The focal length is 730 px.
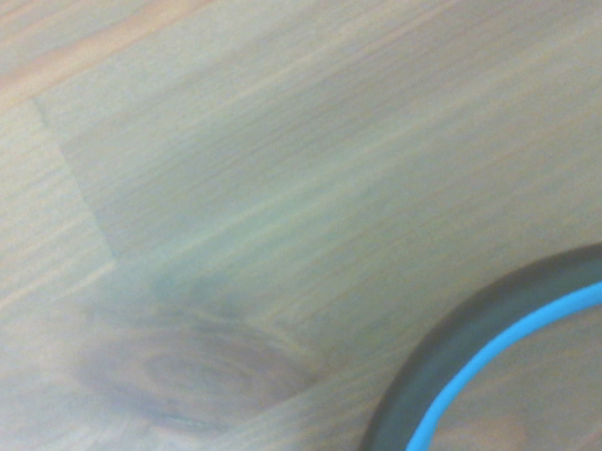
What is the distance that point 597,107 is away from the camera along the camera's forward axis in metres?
0.183

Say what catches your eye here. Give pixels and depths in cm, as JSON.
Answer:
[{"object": "headband", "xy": [475, 361], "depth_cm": 14.9}]

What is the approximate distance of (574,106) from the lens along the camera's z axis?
183 mm

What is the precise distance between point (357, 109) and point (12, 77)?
87 mm

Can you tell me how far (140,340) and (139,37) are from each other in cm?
7.6

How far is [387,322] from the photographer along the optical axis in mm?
180

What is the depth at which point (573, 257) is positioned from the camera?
153 mm

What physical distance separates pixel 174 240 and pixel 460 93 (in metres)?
0.080

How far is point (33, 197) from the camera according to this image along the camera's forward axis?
0.181m

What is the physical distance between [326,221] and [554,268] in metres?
0.055

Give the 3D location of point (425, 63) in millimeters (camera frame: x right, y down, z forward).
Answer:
(31, -40, 184)

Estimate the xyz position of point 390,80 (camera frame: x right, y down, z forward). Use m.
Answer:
(0.022, -0.036, 0.183)

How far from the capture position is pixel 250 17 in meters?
0.184

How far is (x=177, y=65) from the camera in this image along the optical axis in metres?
0.183

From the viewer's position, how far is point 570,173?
18.2 centimetres
